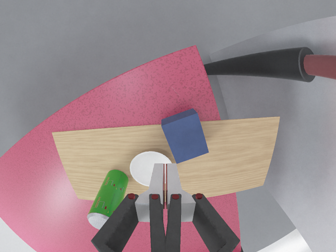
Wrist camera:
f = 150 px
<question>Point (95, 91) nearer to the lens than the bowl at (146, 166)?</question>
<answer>Yes.</answer>
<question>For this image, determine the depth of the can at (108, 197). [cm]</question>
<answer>Approx. 22.6cm.</answer>
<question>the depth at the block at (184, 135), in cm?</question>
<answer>Approx. 25.1cm.</answer>
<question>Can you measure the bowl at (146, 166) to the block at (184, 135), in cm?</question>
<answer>Approx. 11.7cm.</answer>
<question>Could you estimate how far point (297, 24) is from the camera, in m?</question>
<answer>Approx. 0.235m.</answer>
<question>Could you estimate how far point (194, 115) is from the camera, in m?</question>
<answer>Approx. 0.240m.</answer>
